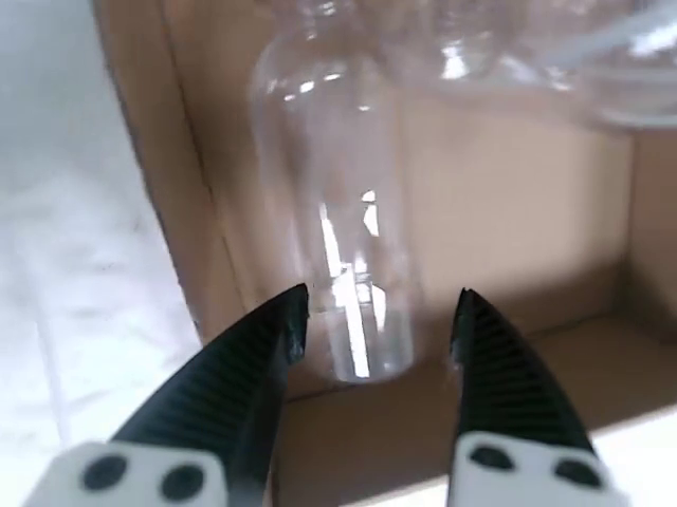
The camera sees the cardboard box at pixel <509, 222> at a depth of 18.3 cm.
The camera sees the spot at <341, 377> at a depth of 19.4 cm.
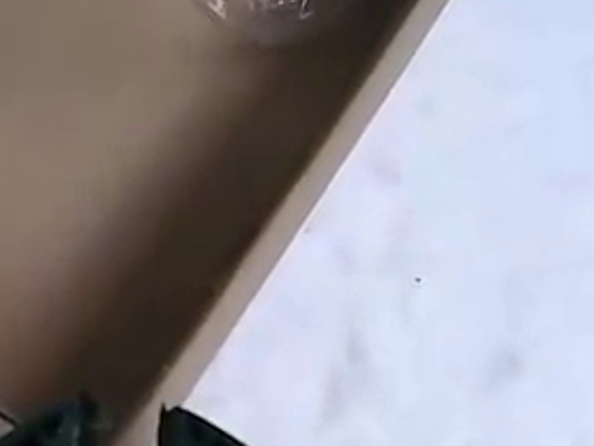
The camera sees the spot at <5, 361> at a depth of 19.2 cm.
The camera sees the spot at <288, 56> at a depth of 24.0 cm.
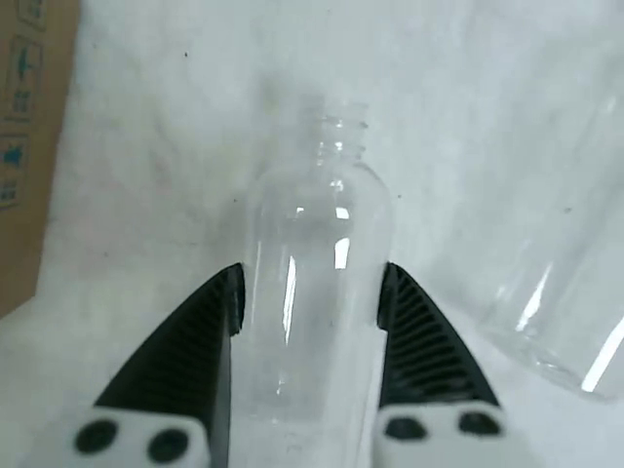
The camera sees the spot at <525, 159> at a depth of 13.5 cm.
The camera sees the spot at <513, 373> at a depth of 15.1 cm.
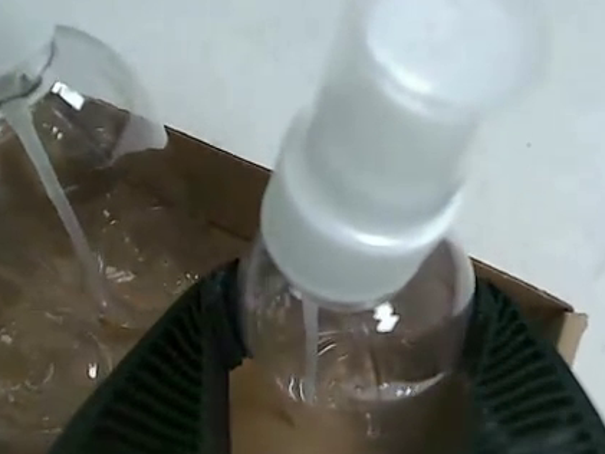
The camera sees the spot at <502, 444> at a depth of 8.9 cm.
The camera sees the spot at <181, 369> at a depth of 11.0 cm.
